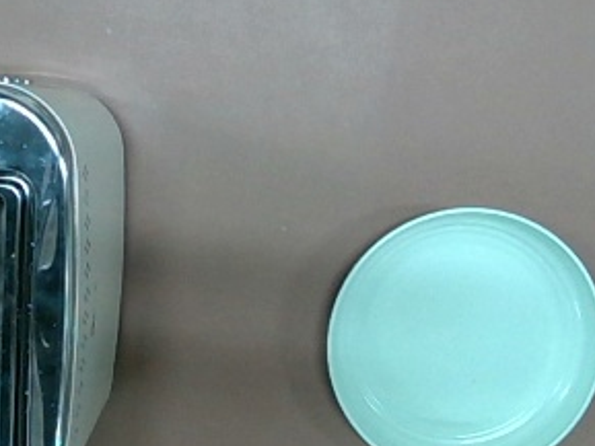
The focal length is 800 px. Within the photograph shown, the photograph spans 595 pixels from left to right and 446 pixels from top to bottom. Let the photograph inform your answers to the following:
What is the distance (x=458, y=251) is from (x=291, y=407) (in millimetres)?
168

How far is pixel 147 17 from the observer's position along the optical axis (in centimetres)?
55.1

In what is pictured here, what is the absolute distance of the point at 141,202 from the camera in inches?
22.49

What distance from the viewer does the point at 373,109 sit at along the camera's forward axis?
57.2cm

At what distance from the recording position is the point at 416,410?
0.601 metres

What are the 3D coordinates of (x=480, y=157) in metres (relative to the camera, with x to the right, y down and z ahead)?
(0.131, -0.048, 0.582)

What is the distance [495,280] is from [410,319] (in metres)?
0.067

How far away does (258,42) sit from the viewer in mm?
559

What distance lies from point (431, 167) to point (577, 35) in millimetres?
140

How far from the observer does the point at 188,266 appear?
58.1 cm

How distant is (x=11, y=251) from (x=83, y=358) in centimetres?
8.2

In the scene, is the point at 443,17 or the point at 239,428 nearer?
the point at 443,17

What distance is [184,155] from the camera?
1.864 feet

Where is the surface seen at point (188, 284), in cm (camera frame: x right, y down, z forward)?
(-8.0, 4.4, 58.3)

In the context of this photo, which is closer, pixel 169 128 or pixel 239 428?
pixel 169 128

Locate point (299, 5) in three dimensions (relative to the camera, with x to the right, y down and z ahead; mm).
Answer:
(1, -155, 556)

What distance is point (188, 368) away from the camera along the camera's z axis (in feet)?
1.945

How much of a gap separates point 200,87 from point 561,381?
0.338 metres

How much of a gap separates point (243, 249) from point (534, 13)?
0.268 m

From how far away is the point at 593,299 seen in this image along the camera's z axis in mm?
583
